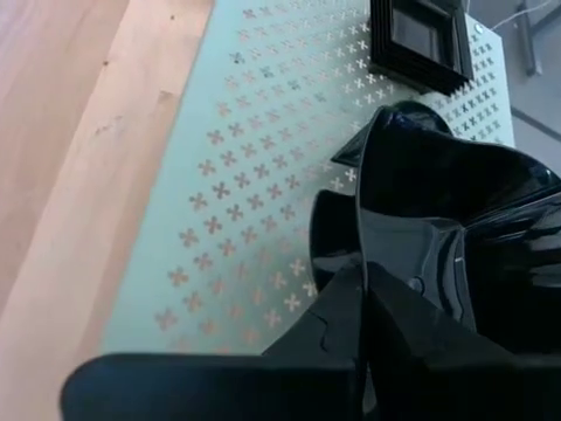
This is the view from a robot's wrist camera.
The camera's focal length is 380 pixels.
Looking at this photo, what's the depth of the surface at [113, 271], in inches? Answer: about 11.0 inches
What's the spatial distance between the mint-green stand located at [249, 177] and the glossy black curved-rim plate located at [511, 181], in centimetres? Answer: about 11.4 centimetres
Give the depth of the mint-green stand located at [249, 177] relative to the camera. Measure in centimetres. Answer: about 17.4 centimetres
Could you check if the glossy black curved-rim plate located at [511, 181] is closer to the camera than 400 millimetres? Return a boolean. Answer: true
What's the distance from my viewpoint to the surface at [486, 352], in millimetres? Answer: about 57 millimetres
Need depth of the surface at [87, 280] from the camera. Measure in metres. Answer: about 0.270 metres
